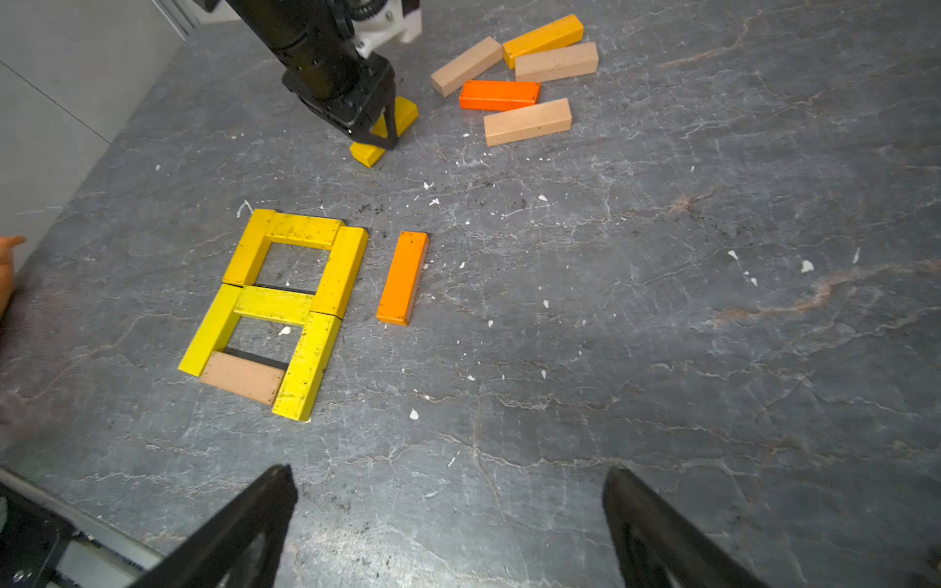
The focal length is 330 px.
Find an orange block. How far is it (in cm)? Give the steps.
Pixel: (404, 278)
Opposite edges: (391, 323), (417, 232)
Apparent size = √((417 − 391)² + (323 − 232)²) = 95 px
Real size ≈ 8.8 cm
Depth = focal length × real size / apparent size = 330 × 8.8 / 95 = 30.6 cm
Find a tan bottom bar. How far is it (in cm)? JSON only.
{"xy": [243, 377], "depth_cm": 30.7}
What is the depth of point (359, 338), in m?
0.313
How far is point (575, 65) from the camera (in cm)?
37.0
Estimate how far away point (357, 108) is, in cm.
28.8
